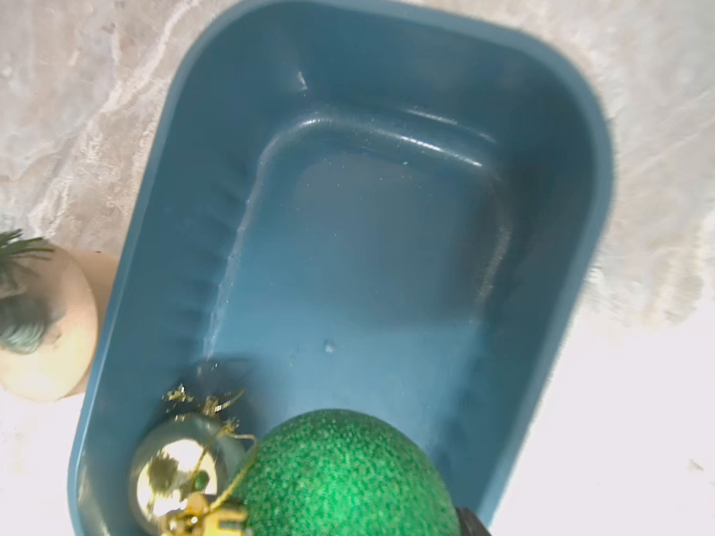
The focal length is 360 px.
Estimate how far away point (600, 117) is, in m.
0.114
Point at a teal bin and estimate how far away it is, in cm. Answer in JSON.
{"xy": [372, 211], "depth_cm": 19.5}
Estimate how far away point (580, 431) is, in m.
0.183
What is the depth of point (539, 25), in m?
0.179
